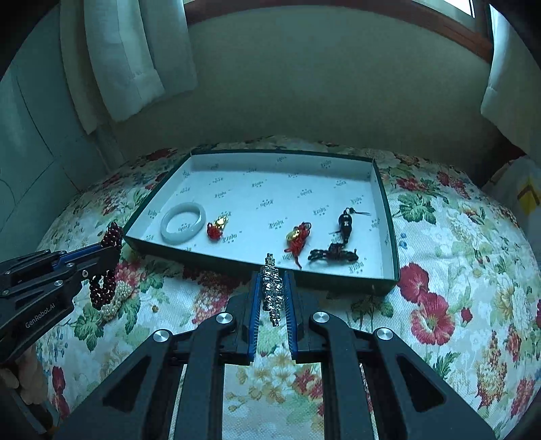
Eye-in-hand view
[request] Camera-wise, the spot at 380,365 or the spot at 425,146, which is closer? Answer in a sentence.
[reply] The nearer to the camera, of the spot at 380,365 and the spot at 425,146, is the spot at 380,365.
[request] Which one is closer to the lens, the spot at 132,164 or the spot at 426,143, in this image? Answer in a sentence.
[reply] Between the spot at 132,164 and the spot at 426,143, the one that comes first in depth is the spot at 426,143.
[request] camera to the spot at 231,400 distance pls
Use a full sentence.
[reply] The distance between the camera and the spot at 231,400 comes out to 12.7 cm.
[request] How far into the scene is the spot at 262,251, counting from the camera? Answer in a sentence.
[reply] The z-distance from the camera to the spot at 262,251 is 23.2 cm.
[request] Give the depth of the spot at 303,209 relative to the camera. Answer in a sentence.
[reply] The photo places the spot at 303,209 at a depth of 27.2 cm.
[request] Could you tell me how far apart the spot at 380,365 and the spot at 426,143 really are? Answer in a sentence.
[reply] The 3D distance between the spot at 380,365 and the spot at 426,143 comes to 60.1 cm.
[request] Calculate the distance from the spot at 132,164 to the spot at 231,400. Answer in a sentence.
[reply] From the spot at 132,164 to the spot at 231,400 it is 63.5 cm.
